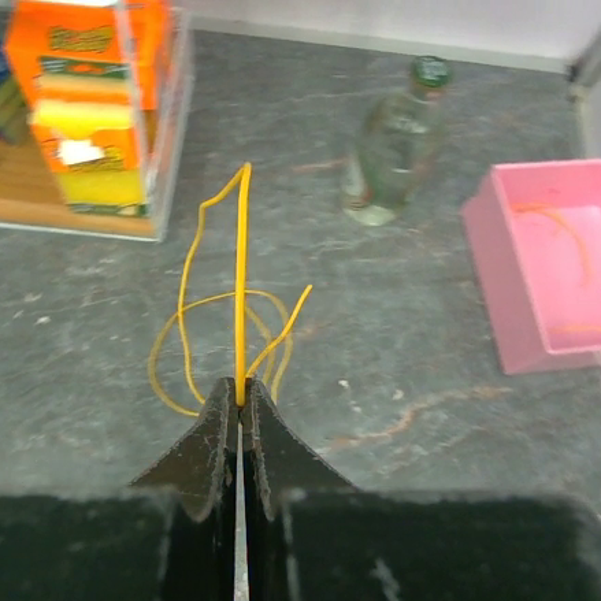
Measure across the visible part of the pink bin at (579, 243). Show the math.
Physical size ~ 17.8 cm
Edges: (568, 161), (587, 364)
Size in pixels = sqrt((587 - 568)**2 + (364 - 161)**2) = 204 px
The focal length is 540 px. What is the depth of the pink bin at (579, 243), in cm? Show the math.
Distance = focal length * physical size / size in pixels = 540 * 17.8 / 204 = 47.1 cm
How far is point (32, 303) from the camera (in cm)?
47.0
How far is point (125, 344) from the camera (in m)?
0.46
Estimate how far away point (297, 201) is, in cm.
51.7
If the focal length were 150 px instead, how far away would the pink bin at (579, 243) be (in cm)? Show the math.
Distance = focal length * physical size / size in pixels = 150 * 17.8 / 204 = 13.1 cm
